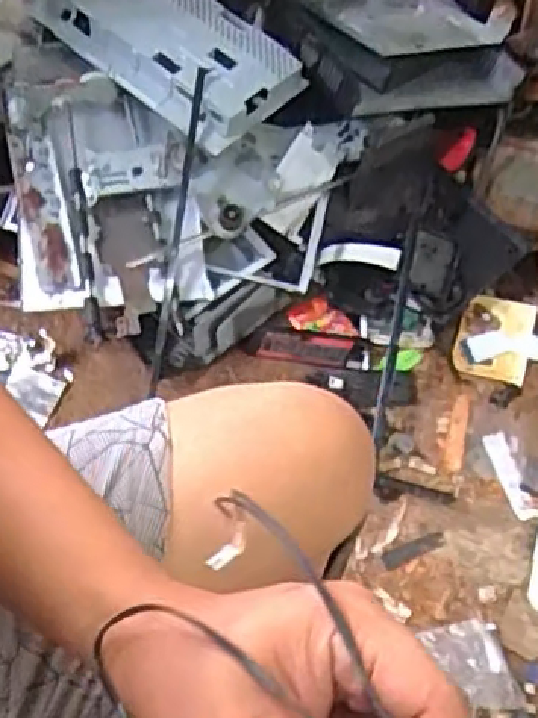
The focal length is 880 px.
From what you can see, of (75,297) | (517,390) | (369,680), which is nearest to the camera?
(369,680)

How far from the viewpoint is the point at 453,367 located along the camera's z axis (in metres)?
1.12

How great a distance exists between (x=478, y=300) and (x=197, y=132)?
404mm

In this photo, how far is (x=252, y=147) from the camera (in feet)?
3.55

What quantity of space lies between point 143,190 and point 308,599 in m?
0.84

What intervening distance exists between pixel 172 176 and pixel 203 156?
0.04m

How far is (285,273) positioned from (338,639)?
0.87m

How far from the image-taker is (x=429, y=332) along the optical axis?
113.8 centimetres

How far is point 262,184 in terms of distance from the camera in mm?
1087

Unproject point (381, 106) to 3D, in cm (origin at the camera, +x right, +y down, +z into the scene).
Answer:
(13.4, -30.8, 113.1)

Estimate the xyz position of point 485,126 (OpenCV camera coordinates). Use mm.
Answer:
(268, -290, 1169)

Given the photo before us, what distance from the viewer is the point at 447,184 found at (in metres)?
1.15

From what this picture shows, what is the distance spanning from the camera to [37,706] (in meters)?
0.44

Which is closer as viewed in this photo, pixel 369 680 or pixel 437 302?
pixel 369 680

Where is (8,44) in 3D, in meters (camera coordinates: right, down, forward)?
(-0.345, -0.414, 1.163)

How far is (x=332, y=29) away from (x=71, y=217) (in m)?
0.40

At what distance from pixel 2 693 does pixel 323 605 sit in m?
0.25

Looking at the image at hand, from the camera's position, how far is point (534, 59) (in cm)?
123.2

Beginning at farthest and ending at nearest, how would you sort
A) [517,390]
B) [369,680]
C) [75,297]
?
1. [517,390]
2. [75,297]
3. [369,680]

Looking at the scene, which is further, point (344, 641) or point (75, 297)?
point (75, 297)

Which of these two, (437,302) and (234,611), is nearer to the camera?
(234,611)

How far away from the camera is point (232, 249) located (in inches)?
42.26

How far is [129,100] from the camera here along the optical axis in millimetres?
1075
